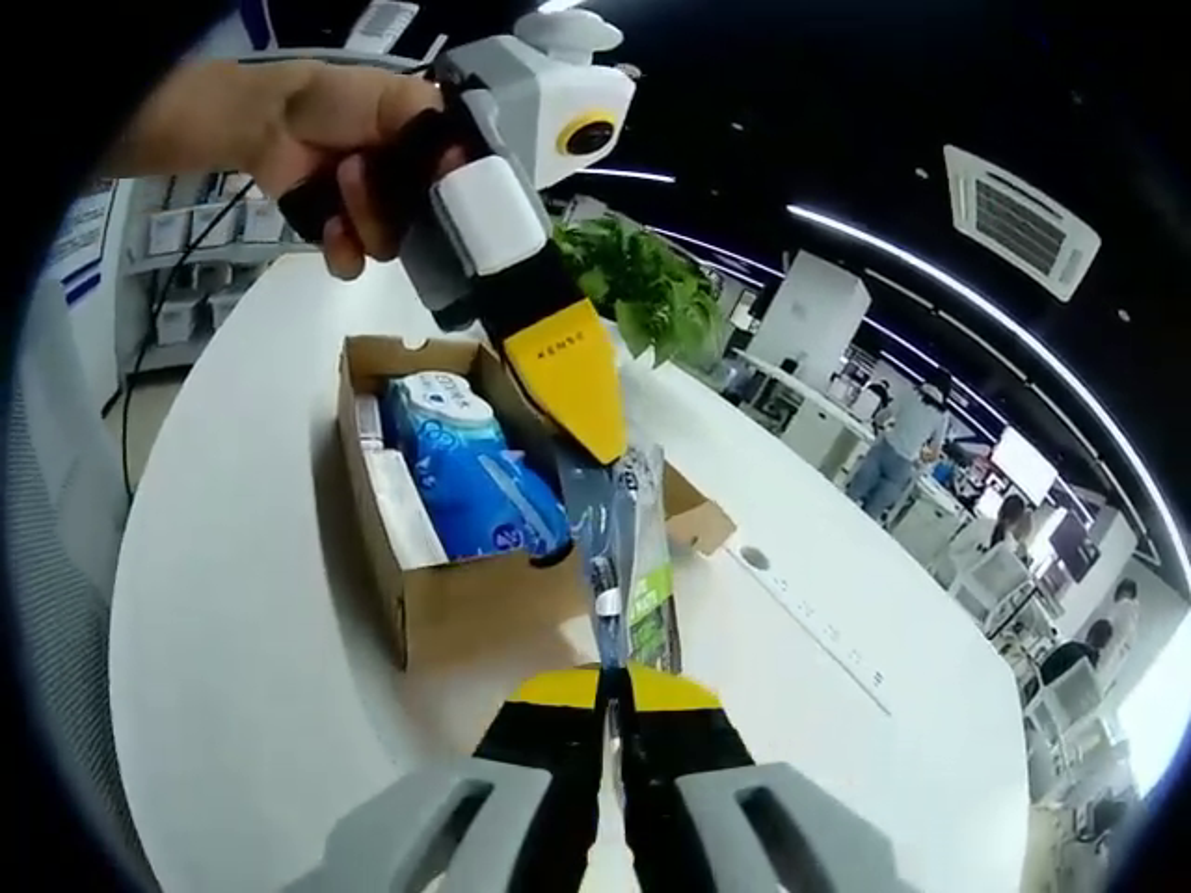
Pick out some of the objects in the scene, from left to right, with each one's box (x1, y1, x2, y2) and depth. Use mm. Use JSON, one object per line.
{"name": "cardboard box", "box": [337, 337, 735, 670], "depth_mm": 172}
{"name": "white box", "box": [355, 394, 383, 448], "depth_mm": 312}
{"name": "white box", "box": [363, 448, 447, 569], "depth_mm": 181}
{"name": "blue plastic package", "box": [381, 372, 569, 560], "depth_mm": 239}
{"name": "green potted plant", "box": [555, 216, 722, 367], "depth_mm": 584}
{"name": "white office chair", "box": [890, 497, 960, 567], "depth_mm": 2194}

